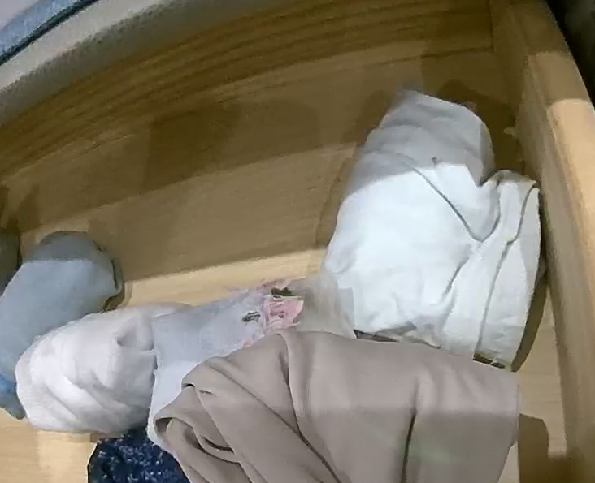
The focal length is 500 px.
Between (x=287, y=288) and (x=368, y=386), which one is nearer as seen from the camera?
(x=368, y=386)

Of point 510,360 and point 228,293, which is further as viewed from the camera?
point 228,293

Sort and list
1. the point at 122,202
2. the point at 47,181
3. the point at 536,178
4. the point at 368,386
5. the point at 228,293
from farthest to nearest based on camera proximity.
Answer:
the point at 47,181
the point at 122,202
the point at 228,293
the point at 536,178
the point at 368,386

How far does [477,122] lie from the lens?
0.18m

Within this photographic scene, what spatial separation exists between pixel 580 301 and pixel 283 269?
13.3 centimetres

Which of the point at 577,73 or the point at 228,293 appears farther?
the point at 228,293

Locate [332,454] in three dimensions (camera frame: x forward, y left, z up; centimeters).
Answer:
(8.8, -0.6, -4.0)

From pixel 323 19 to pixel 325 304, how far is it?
0.539ft

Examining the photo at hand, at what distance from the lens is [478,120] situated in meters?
0.18

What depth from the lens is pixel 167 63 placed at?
0.27m

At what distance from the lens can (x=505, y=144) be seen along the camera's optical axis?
0.22 metres

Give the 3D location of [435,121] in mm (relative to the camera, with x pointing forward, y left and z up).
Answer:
(183, -51, 47)

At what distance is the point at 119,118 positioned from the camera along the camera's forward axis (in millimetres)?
311

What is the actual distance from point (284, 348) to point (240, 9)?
0.08 meters

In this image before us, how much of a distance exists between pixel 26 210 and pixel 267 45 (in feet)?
0.69

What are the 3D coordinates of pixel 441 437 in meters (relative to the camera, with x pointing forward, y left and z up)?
(0.090, -0.028, -0.038)

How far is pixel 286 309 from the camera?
145mm

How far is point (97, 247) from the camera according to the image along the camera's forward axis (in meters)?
0.25

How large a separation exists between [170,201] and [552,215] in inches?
7.71

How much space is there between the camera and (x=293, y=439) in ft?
0.30

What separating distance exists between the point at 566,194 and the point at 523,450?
0.307 ft

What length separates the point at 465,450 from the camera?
0.09m

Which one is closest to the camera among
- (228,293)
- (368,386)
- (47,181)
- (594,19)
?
(368,386)
